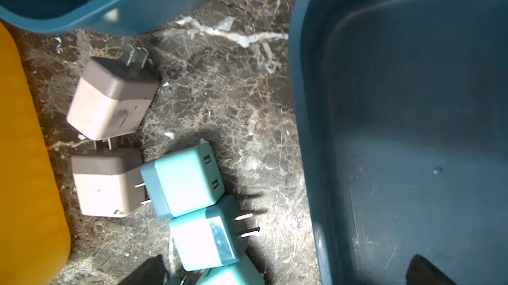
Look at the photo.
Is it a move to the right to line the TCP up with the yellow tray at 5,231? no
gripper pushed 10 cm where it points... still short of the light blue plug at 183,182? no
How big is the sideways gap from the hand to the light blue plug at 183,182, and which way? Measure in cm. 6.8 cm to the left
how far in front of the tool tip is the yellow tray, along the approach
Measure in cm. 5.4 cm
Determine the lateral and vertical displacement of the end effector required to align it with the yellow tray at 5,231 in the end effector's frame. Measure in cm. 19.1 cm to the left / 4.3 cm down
